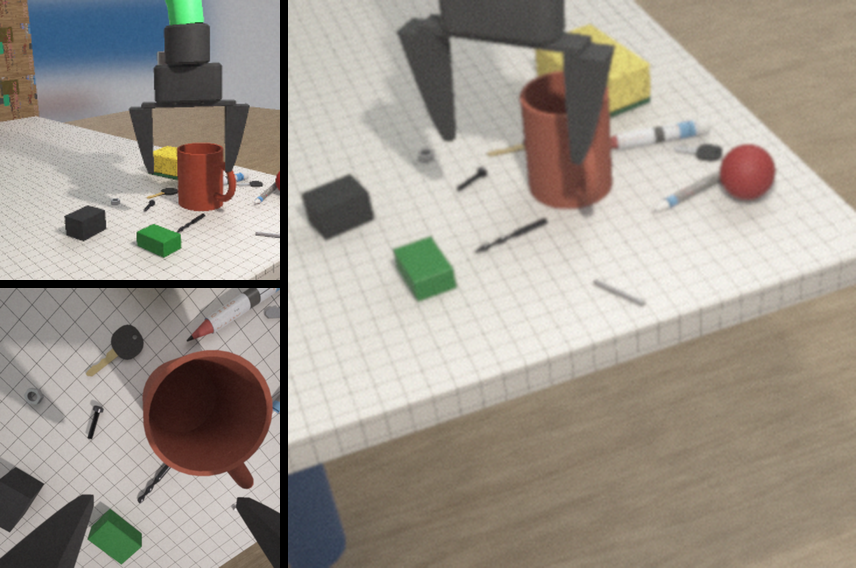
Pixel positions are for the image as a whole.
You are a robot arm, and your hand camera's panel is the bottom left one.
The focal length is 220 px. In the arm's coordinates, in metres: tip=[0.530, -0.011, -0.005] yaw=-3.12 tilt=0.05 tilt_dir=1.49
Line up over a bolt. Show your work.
Bolt: at (94, 420)
Going straight down, the gripper lands at: (158, 460)
Offset right in the image ≈ -0.058 m
Offset up in the image ≈ 0.040 m
Image right, in the arm's axes = (cos(yaw), sin(yaw)) = (cos(-3.12), sin(-3.12)) = (-1.000, -0.022)
Image up, in the arm's axes = (-sin(yaw), cos(yaw)) = (0.022, -1.000)
Move = offset right · image right + offset up · image up = -0.058 · (-1.000, -0.022) + 0.040 · (0.022, -1.000) = (0.059, -0.039) m
New position = tip + move = (0.530, -0.011) + (0.059, -0.039) = (0.589, -0.050) m
Distance to move = √(0.059² + (-0.039)²) = 0.071 m
Lined up before moving (within 0.02 m)? 0.071 ≥ 0.02, so no
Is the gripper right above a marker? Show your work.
Marker: at (232, 311)
Going straight down, the gripper lands at: (158, 460)
Offset right in the image ≈ 0.050 m
Offset up in the image ≈ 0.127 m
Image right, in the arm's axes = (cos(yaw), sin(yaw)) = (cos(-3.12), sin(-3.12)) = (-1.000, -0.022)
Image up, in the arm's axes = (-sin(yaw), cos(yaw)) = (0.022, -1.000)
Move = offset right · image right + offset up · image up = 0.050 · (-1.000, -0.022) + 0.127 · (0.022, -1.000) = (-0.047, -0.128) m
New position = tip + move = (0.530, -0.011) + (-0.047, -0.128) = (0.483, -0.139) m
Distance to move = √((-0.047)² + (-0.128)²) = 0.136 m
Lined up (within 0.02 m)? 0.136 ≥ 0.02, so no
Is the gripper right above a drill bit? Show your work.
Drill bit: at (155, 482)
Going straight down, the gripper lands at: (158, 460)
Offset right in the image ≈ -0.002 m
Offset up in the image ≈ -0.021 m
Image right, in the arm's axes = (cos(yaw), sin(yaw)) = (cos(-3.12), sin(-3.12)) = (-1.000, -0.022)
Image up, in the arm's axes = (-sin(yaw), cos(yaw)) = (0.022, -1.000)
Move = offset right · image right + offset up · image up = -0.002 · (-1.000, -0.022) + (-0.021) · (0.022, -1.000) = (0.002, 0.021) m
New position = tip + move = (0.530, -0.011) + (0.002, 0.021) = (0.532, 0.010) m
Distance to move = √(0.002² + 0.021²) = 0.021 m
Lined up (within 0.02 m)? 0.021 ≥ 0.02, so no
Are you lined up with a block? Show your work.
Block: at (115, 536)
Going straight down, the gripper lands at: (158, 460)
Offset right in the image ≈ -0.040 m
Offset up in the image ≈ -0.071 m
Image right, in the arm's axes = (cos(yaw), sin(yaw)) = (cos(-3.12), sin(-3.12)) = (-1.000, -0.022)
Image up, in the arm's axes = (-sin(yaw), cos(yaw)) = (0.022, -1.000)
Move = offset right · image right + offset up · image up = -0.040 · (-1.000, -0.022) + (-0.071) · (0.022, -1.000) = (0.038, 0.072) m
New position = tip + move = (0.530, -0.011) + (0.038, 0.072) = (0.568, 0.061) m
Distance to move = √(0.038² + 0.072²) = 0.081 m
Lined up (within 0.02 m)? 0.081 ≥ 0.02, so no
